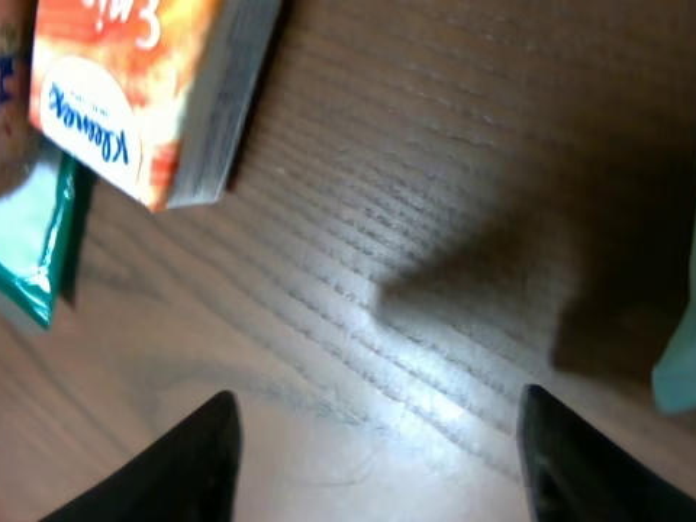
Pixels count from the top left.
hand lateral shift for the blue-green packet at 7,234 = 127 mm left
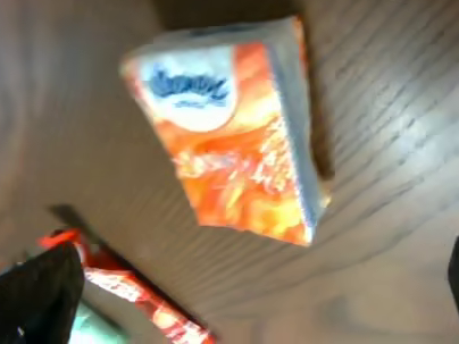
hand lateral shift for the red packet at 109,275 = 104 mm left
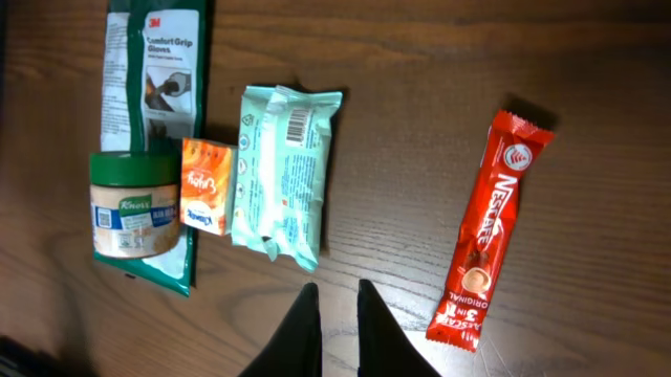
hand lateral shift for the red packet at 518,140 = 105 mm right
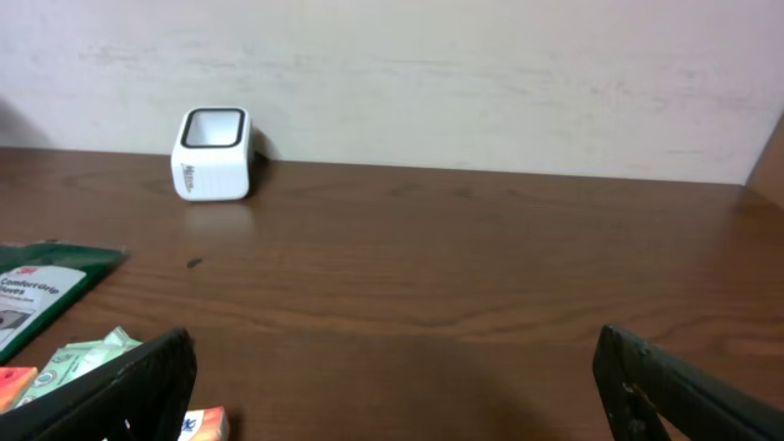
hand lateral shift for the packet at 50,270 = 301 mm left
